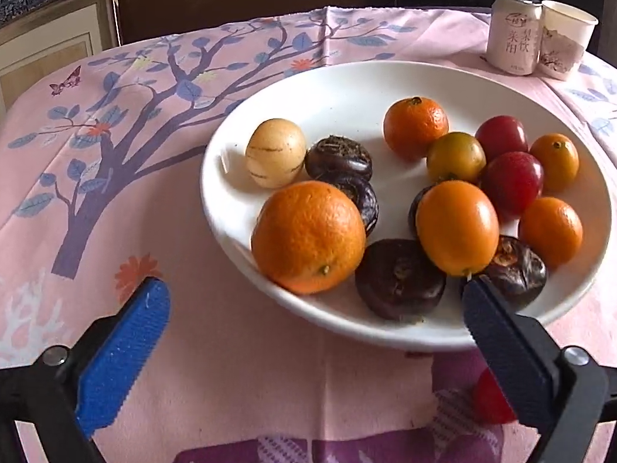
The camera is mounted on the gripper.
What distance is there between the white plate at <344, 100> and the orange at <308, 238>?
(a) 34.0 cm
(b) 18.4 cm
(b)
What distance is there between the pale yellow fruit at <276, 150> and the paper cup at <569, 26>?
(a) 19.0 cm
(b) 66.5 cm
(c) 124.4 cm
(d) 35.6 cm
(d)
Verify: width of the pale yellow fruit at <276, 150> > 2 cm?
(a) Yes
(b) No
(a)
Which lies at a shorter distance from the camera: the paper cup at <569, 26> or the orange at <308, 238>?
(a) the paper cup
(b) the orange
(b)
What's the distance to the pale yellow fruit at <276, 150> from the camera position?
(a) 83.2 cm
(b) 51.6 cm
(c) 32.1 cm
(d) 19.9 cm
(d)
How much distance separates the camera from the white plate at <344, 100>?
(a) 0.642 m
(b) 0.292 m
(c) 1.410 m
(b)
